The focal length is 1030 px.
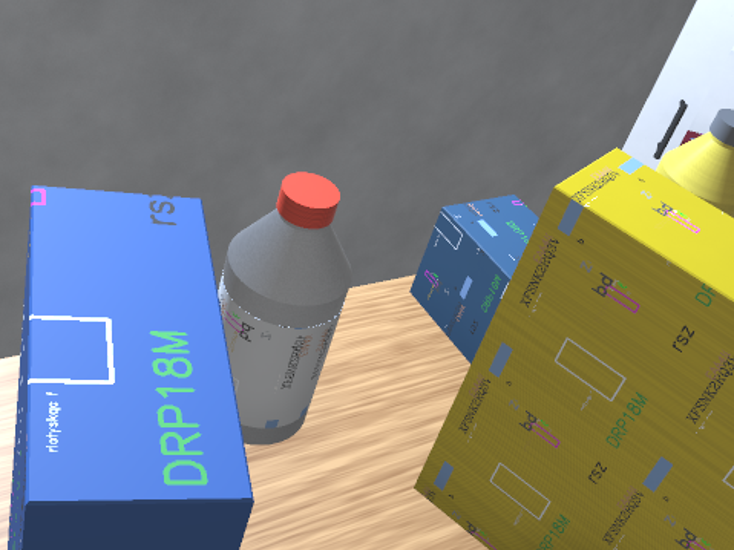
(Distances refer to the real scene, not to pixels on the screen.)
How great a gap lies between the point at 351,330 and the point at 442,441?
0.14 meters

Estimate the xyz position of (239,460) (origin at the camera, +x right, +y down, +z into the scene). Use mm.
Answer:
(-37, 54, 296)

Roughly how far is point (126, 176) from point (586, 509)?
360 millimetres

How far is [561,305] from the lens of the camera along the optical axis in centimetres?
48.2

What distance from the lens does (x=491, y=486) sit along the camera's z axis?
55.3 cm

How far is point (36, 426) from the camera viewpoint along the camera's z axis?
28.6cm

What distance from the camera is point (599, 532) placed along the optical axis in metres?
0.52

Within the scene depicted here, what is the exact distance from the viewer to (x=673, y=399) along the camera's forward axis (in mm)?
463

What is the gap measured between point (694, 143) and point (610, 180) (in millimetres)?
288

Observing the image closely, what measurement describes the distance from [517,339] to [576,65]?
1.346 ft

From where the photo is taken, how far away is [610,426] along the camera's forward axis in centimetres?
49.0

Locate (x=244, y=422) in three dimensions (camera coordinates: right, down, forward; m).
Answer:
(-0.069, 0.083, 0.573)

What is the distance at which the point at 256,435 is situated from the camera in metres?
0.58

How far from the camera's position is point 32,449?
279 millimetres

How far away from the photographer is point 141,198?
1.241 feet

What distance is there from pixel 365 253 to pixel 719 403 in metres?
0.45

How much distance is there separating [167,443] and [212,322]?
0.181ft

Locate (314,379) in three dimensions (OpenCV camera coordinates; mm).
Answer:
(-29, 59, 575)
